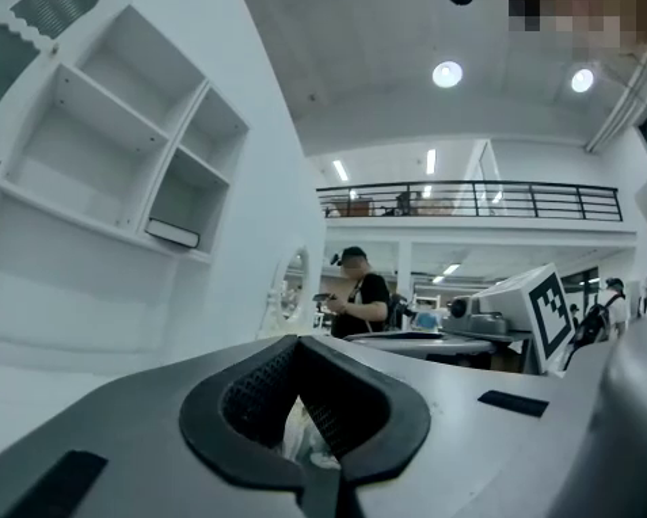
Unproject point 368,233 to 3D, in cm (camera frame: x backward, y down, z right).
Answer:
(-404.9, -48.9, 89.4)

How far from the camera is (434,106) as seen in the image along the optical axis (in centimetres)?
360.5

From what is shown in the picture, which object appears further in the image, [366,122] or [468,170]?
[468,170]

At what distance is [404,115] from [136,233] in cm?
521.9

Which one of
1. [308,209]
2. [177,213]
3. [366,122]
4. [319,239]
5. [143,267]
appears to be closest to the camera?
[143,267]

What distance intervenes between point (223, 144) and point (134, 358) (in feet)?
3.512

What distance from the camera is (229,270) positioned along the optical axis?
1089 mm

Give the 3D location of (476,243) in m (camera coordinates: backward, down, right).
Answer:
(-3.362, -0.223, 2.793)

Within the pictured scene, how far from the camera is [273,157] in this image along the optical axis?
1.385m

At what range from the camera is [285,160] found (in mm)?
1559

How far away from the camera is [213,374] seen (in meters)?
0.064

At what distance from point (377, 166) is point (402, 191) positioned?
1.373 metres

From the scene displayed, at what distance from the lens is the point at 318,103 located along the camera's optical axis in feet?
13.707

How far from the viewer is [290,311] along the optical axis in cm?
181.8

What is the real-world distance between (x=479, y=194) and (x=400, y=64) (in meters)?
3.050

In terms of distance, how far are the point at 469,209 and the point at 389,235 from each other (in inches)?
68.57

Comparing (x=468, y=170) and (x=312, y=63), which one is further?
(x=468, y=170)

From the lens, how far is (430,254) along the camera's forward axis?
14.060ft

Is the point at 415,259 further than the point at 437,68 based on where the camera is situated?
Yes

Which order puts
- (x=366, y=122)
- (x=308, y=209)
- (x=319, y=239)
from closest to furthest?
1. (x=308, y=209)
2. (x=319, y=239)
3. (x=366, y=122)

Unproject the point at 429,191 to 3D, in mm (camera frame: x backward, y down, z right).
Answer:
(-4075, -1381, 2294)

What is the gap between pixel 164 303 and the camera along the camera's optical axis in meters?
0.738

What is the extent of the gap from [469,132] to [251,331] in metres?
5.312
